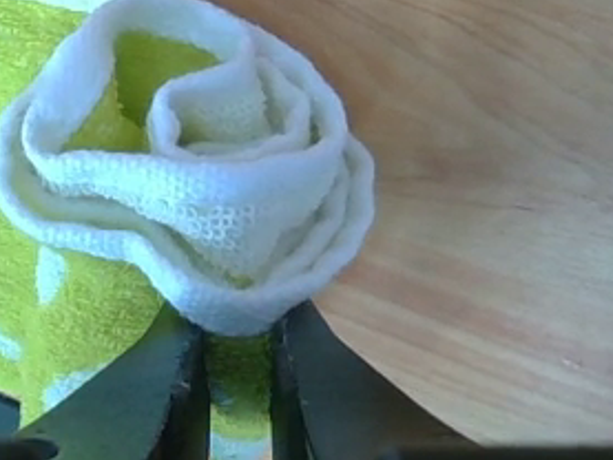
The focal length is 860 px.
<question>From the camera's point of view, which is nearer: the point at (7, 399) or the point at (262, 98)?</question>
<answer>the point at (262, 98)</answer>
<question>From the camera's point of view, which is nearer: the point at (587, 277) or the yellow-green towel near (182, 178)?</question>
<answer>the yellow-green towel near (182, 178)</answer>
<question>From the camera's point of view, which is nearer: the point at (257, 266) or the point at (317, 392)?</question>
<answer>the point at (317, 392)</answer>
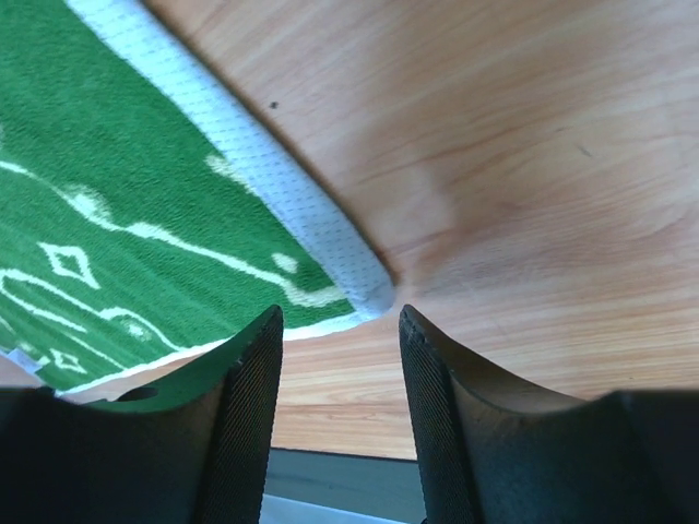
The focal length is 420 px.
<question>From the camera's point of view, which is nearer: the point at (516, 474) or the towel near (109, 197)?</question>
<answer>the point at (516, 474)</answer>
<question>From the camera's point of view, which is nearer: the point at (153, 175) or the point at (217, 286)?</question>
<answer>the point at (153, 175)</answer>
<question>From the camera's point of view, which is nearer: the point at (601, 299) or the point at (426, 472)?</question>
<answer>the point at (426, 472)</answer>
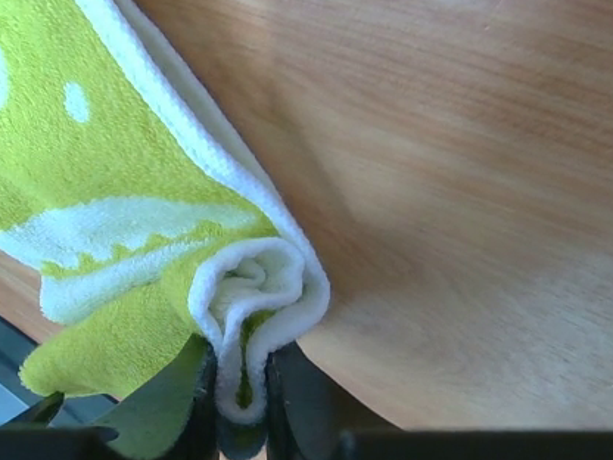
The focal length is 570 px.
<question>From the camera's point of view, which is nearer: the point at (280, 182) or the point at (388, 403)?</question>
<answer>the point at (280, 182)</answer>
<question>From the camera's point of view, which is nearer: the yellow-green towel near (5, 90) or the point at (291, 81)?</question>
<answer>the point at (291, 81)</answer>
<question>From the camera's point of view, which is nearer: the point at (547, 242) or the point at (311, 350)?</question>
<answer>the point at (547, 242)</answer>
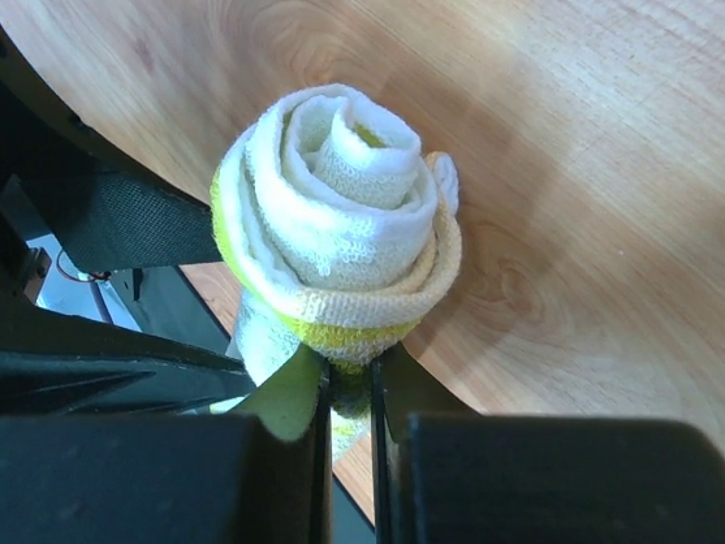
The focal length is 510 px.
<question>From the camera's point of view, which is nearer: the yellow-green towel near (340, 210) or the point at (557, 329)?</question>
<answer>the yellow-green towel near (340, 210)</answer>
<question>From the camera's point of view, which is nearer: the point at (238, 42) or the point at (199, 306)?</question>
<answer>the point at (238, 42)</answer>
<question>From the camera's point of view, which is nearer: the point at (530, 115) or the point at (141, 211)?</question>
<answer>the point at (530, 115)</answer>
